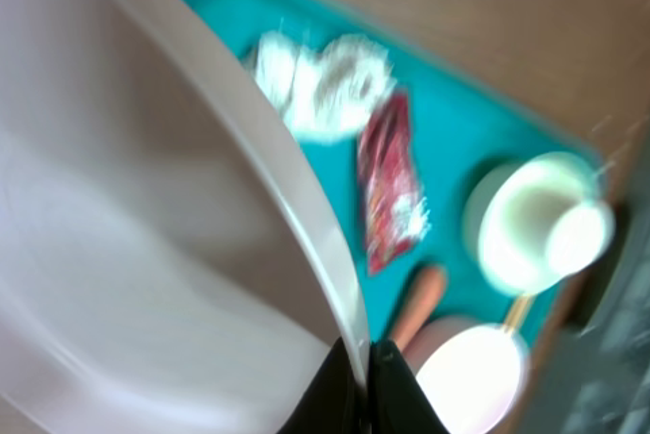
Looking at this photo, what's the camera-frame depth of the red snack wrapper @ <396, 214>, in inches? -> approx. 13.8 in
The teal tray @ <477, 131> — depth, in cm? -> approx. 37.5 cm
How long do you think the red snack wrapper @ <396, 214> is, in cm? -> approx. 12.0 cm
